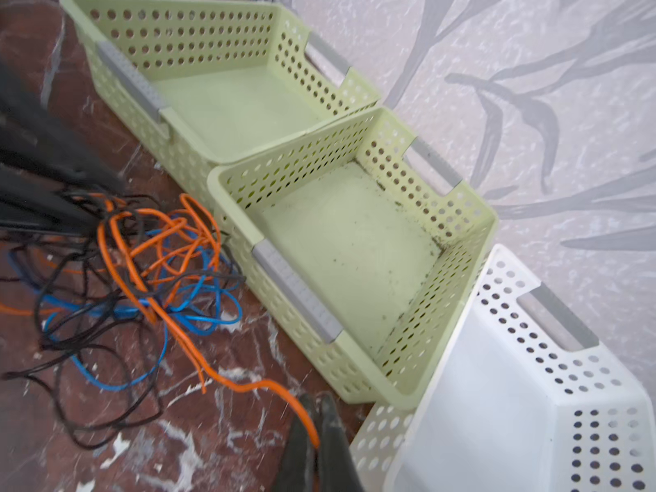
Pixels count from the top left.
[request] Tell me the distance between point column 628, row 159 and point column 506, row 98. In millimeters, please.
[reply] 150 mm
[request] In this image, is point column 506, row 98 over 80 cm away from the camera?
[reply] No
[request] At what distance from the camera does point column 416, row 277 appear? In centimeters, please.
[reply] 36.3 cm
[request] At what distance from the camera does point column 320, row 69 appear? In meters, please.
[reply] 0.424 m
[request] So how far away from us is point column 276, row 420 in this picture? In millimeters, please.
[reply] 215 mm
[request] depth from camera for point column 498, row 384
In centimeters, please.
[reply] 33.0 cm
